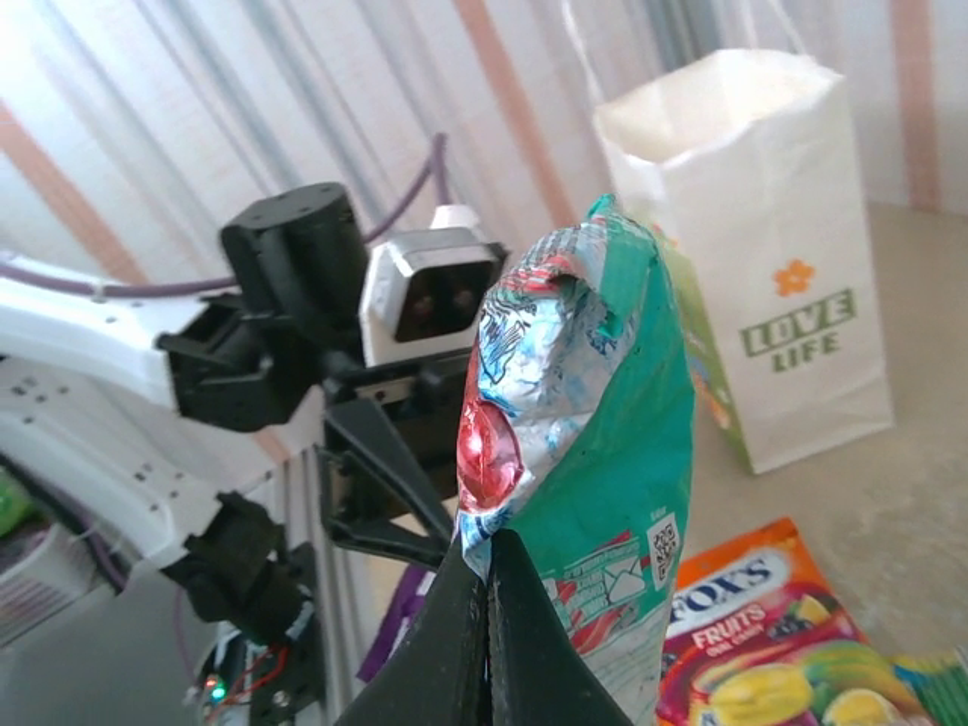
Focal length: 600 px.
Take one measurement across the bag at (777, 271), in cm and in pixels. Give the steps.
Actual size ≈ 33.4 cm
Edges: (702, 59), (839, 443)
Size in pixels = √((839 − 702)² + (443 − 59)²) = 408 px
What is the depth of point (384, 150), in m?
0.754
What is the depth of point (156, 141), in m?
0.678
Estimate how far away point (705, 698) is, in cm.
33.2
